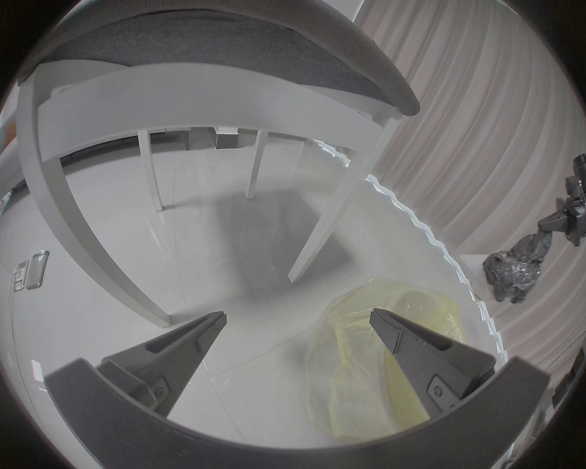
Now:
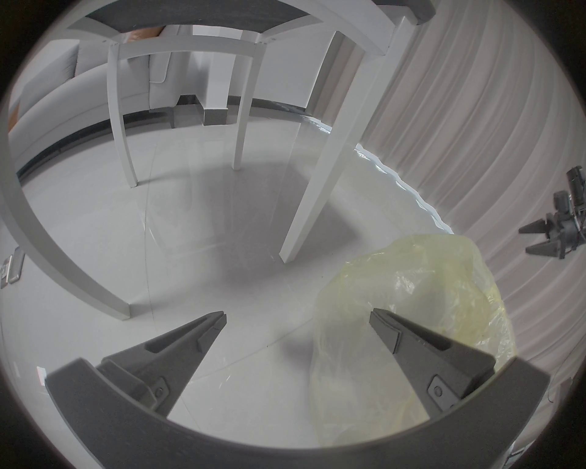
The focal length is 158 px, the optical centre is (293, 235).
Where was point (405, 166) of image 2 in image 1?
[401, 186]
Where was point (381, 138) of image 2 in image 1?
[379, 159]
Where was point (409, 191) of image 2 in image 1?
[404, 211]
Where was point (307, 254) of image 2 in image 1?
[309, 275]
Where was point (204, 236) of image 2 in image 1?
[227, 260]
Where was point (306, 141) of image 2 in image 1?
[310, 165]
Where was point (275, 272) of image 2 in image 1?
[284, 289]
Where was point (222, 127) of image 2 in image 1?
[232, 151]
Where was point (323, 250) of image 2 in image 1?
[322, 272]
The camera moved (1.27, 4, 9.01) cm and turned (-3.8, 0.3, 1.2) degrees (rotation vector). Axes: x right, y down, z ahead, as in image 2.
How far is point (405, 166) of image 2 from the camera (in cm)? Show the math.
In image 1: (401, 186)
Lens distortion: too large to triangulate
Estimated depth ≈ 101.7 cm
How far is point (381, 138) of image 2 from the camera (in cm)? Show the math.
In image 1: (379, 159)
Lens distortion: too large to triangulate
Estimated depth ≈ 109.5 cm
